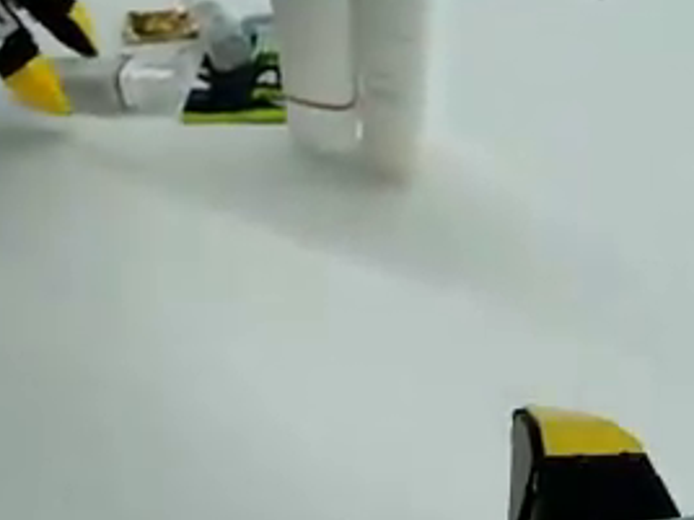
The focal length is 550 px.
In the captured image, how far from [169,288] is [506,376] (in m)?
0.157

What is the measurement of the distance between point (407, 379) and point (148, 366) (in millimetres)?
108

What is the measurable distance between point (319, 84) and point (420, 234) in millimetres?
94

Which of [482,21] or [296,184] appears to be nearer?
[296,184]

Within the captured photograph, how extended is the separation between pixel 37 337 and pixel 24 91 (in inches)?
6.77

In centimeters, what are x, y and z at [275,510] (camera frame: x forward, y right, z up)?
(18.5, -2.1, -9.2)

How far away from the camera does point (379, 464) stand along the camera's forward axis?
19.9 centimetres

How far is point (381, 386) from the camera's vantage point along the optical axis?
220mm

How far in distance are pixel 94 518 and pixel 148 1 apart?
0.477m

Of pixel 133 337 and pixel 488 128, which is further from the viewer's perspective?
pixel 488 128

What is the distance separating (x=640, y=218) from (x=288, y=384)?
0.699 feet

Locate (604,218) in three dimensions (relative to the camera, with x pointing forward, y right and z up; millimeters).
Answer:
(282, 145, 17)

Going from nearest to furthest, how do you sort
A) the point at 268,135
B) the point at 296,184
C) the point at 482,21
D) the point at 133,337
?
the point at 133,337 → the point at 296,184 → the point at 268,135 → the point at 482,21

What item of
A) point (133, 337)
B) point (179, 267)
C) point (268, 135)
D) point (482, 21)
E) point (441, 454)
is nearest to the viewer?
point (441, 454)

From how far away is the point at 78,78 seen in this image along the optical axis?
332 mm

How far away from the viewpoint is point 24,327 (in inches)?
9.00

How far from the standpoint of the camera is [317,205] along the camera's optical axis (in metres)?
0.286

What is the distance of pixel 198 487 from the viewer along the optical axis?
0.619 feet

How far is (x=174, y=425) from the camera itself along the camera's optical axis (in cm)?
20.5

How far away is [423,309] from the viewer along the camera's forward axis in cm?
24.5

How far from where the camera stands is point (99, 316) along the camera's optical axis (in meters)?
0.236

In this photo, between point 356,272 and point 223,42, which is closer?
point 356,272

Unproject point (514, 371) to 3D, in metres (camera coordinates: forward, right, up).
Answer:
(0.225, 0.073, -0.048)
